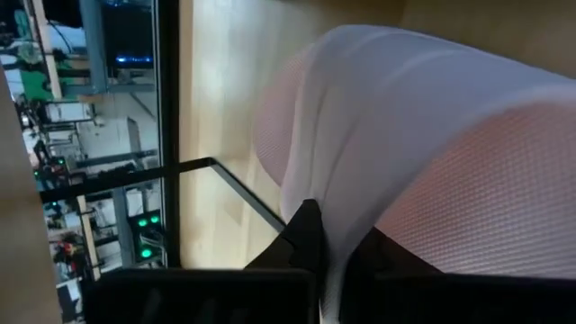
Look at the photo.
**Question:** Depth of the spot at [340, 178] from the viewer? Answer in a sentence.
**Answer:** The estimated depth of the spot at [340, 178] from the camera is 93mm.

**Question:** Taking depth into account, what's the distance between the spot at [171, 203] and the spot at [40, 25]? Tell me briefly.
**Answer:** The spot at [171, 203] and the spot at [40, 25] are 2798mm apart.

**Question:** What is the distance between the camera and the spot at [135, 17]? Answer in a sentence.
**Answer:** The distance from the camera to the spot at [135, 17] is 2426mm.

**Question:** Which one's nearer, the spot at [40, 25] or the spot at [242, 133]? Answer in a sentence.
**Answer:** Measured from the camera, the closer of the spot at [40, 25] and the spot at [242, 133] is the spot at [242, 133].

